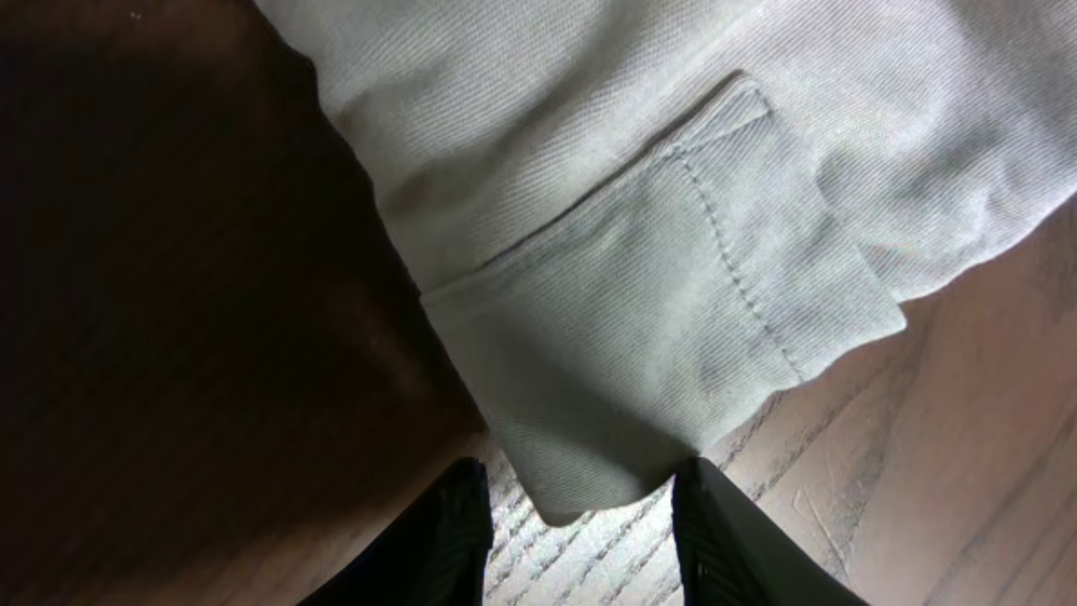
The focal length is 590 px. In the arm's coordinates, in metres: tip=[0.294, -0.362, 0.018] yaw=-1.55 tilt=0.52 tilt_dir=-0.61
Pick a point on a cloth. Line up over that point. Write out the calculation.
Cloth: pixel (702, 149)
Going straight down, the gripper lands at: (578, 488)
Error right in the picture: about 0.009 m
Error up in the picture: about 0.051 m
Picture right, in the arm's axes = (cos(yaw), sin(yaw)) = (cos(-1.55), sin(-1.55)) = (0.021, -1.000)
Picture up, in the arm's axes = (-sin(yaw), cos(yaw)) = (1.000, 0.021)
Move = error right * picture right + error up * picture up = 0.009 * (0.021, -1.000) + 0.051 * (1.000, 0.021) = (0.051, -0.008) m
New position = tip + move = (0.294, -0.362) + (0.051, -0.008) = (0.345, -0.370) m
Length of the move = sqrt(0.051^2 + (-0.008)^2) = 0.052 m
Already lined up (within 0.02 m)? 0.052 >= 0.02, so no
